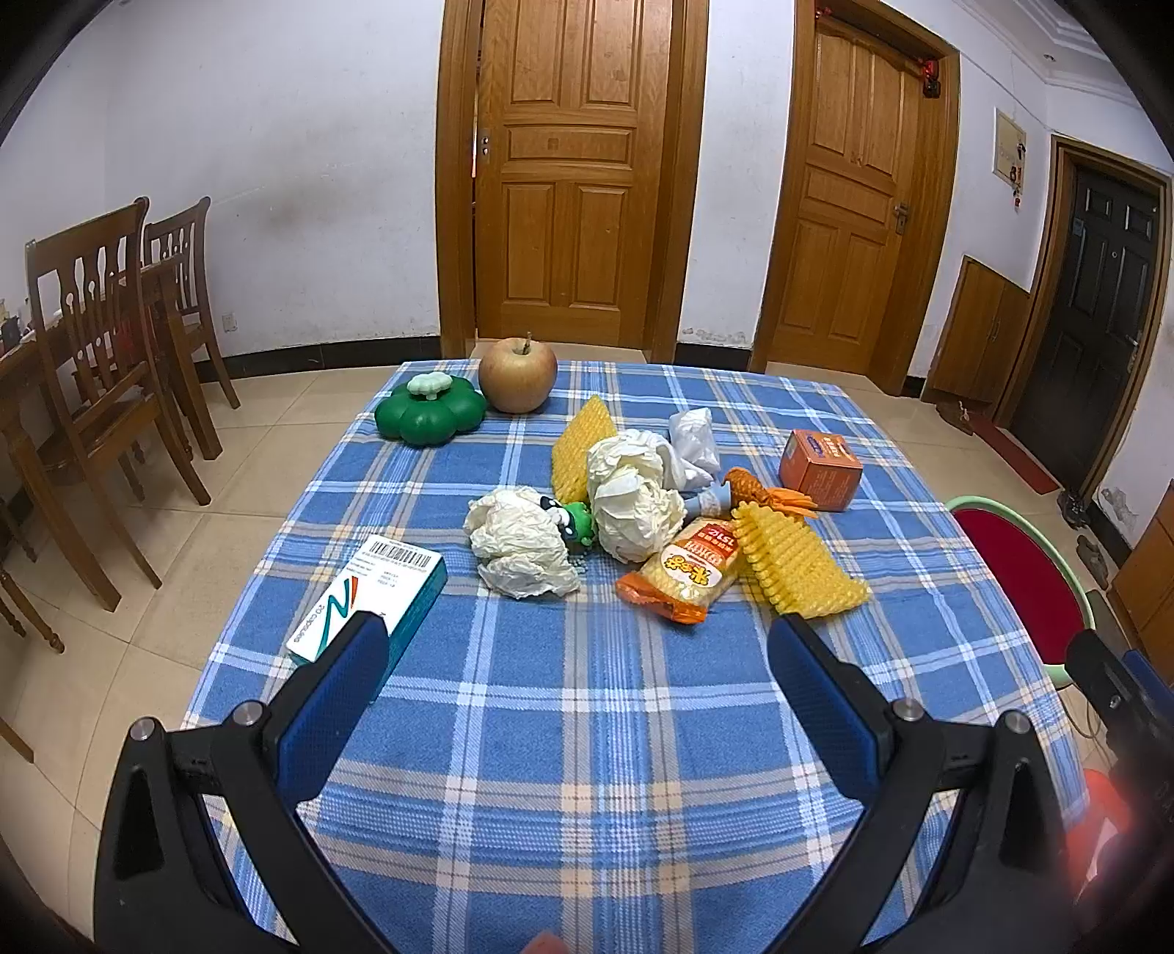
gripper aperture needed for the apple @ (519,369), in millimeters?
64 mm

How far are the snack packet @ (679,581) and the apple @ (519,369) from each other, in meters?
0.227 m

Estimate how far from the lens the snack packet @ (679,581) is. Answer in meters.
0.225 m

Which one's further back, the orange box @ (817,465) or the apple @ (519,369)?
The apple

